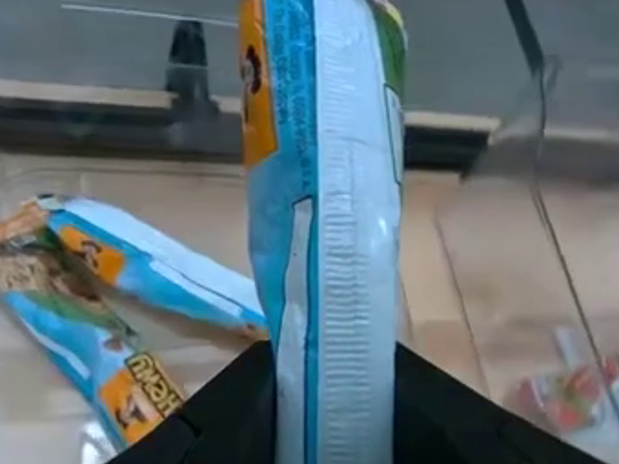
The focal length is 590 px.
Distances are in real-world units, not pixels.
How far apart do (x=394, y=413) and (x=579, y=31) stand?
2377 millimetres

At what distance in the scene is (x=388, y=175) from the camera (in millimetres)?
92

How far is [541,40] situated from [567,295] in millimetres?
1939

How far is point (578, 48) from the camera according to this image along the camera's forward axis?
2103mm

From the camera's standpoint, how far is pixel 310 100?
9.1cm

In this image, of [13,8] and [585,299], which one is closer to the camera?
[13,8]

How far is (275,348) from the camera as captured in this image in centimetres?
9.1

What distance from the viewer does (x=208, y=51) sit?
0.34m

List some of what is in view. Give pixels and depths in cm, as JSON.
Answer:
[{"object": "blue bar", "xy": [328, 206], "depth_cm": 8.9}]

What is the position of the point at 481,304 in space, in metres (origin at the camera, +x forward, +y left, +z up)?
(0.332, -0.095, -0.041)

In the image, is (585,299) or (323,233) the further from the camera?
(585,299)

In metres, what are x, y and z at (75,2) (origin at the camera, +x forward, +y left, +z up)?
(0.299, 0.119, 0.116)

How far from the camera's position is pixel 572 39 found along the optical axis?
6.961ft

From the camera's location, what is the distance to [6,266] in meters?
0.24

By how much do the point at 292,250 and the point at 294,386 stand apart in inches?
0.81

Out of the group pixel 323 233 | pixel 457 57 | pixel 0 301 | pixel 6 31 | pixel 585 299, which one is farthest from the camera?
pixel 457 57

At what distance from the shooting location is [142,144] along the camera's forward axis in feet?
1.02

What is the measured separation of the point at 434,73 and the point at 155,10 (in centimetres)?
158.2
